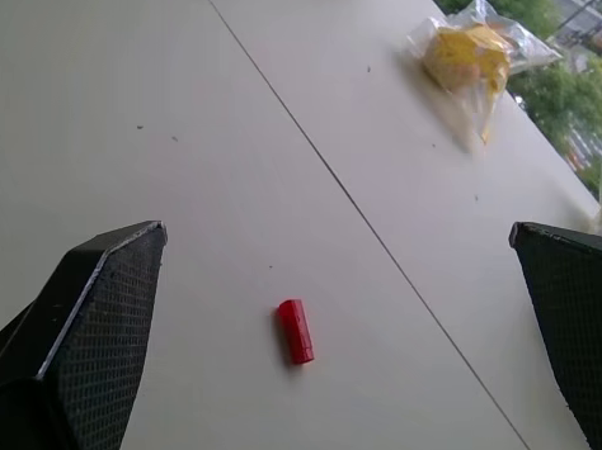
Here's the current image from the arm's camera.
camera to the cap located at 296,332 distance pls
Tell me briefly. The range from the camera to the cap located at 296,332 is 219mm.
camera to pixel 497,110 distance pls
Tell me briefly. The range from the camera to pixel 497,110 is 551mm.
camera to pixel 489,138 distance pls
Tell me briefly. The range from the camera to pixel 489,138 is 504mm.
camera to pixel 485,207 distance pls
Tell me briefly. The range from the camera to pixel 485,207 is 419mm.
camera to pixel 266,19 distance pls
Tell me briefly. The range from the camera to pixel 266,19 is 368mm.
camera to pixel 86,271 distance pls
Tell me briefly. The range from the camera to pixel 86,271 is 69mm.
